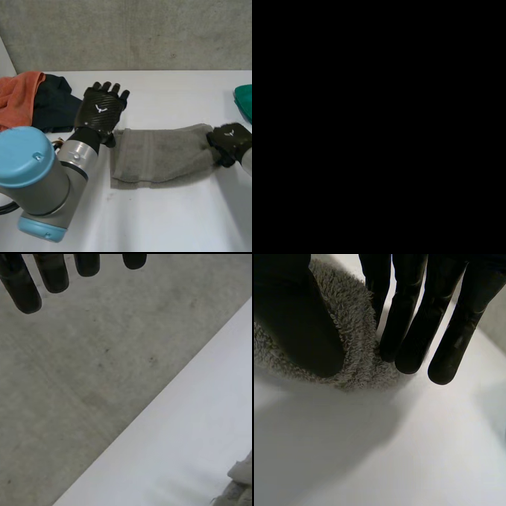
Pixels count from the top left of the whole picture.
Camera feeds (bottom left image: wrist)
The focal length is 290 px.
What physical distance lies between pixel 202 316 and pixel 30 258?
0.47 m

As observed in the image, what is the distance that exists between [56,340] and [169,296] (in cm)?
32.5

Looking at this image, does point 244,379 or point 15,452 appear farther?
point 15,452

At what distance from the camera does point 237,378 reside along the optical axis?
46.9 centimetres

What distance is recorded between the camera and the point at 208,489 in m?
0.31

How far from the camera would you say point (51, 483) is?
2.105 ft

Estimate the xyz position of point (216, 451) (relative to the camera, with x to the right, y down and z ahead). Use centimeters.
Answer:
(10.9, 8.7, 35.1)

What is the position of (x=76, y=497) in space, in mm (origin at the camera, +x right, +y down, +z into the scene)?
(-94, 224, 568)

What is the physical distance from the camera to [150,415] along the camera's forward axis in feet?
2.10

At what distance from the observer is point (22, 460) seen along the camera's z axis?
626 mm

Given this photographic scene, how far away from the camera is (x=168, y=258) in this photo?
0.79 m

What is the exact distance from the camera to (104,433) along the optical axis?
0.69 meters

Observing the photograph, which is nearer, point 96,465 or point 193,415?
point 193,415

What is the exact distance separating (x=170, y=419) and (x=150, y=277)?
0.41 metres

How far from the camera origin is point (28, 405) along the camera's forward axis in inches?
25.13

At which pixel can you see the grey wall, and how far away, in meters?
[15, 400], 0.630 meters

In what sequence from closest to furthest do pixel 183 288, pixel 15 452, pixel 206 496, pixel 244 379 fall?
pixel 206 496 → pixel 244 379 → pixel 15 452 → pixel 183 288

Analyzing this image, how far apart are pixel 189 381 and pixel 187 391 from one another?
0.06 m
